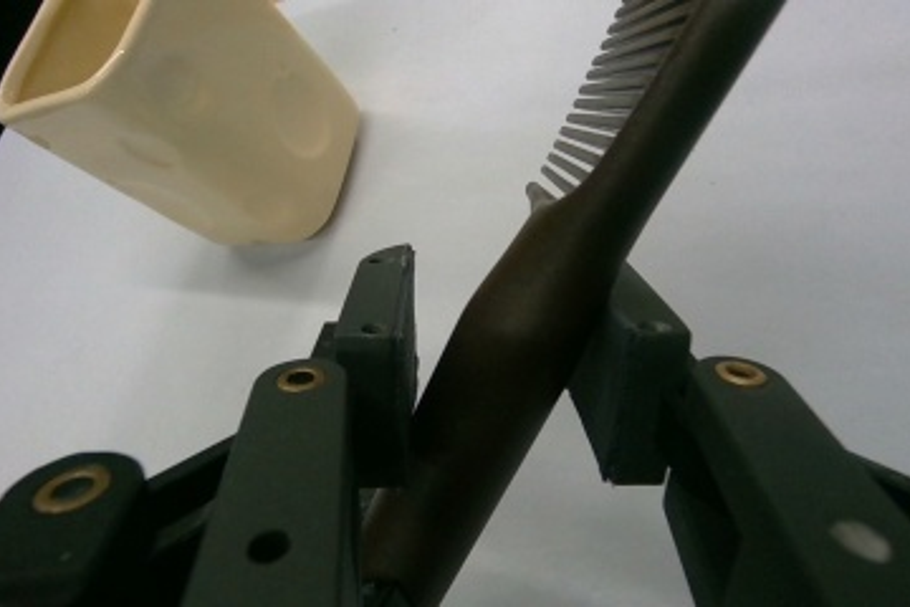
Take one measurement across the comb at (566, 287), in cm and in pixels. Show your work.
Real span ≈ 1.7 cm
Edges: (505, 253), (602, 307)
Span in the image = √((602 − 505)² + (307 − 253)²) = 111 px
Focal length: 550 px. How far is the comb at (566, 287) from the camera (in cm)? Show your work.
Distance = focal length × real span ÷ span in the image = 550 × 1.7 ÷ 111 = 8.4 cm
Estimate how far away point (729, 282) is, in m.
0.168
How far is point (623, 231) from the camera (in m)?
0.082
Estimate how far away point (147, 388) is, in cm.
27.3
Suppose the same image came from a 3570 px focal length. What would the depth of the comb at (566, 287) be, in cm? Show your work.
Distance = focal length × real span ÷ span in the image = 3570 × 1.7 ÷ 111 = 54.7 cm
